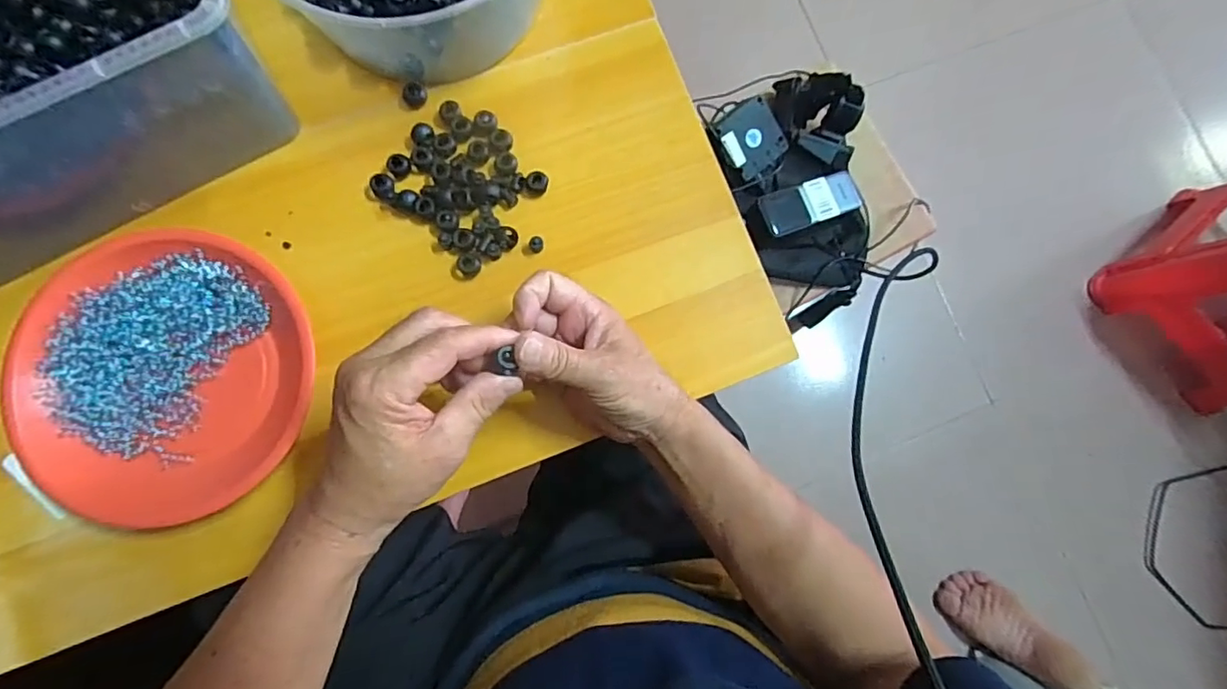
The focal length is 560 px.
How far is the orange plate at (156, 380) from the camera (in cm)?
38.1
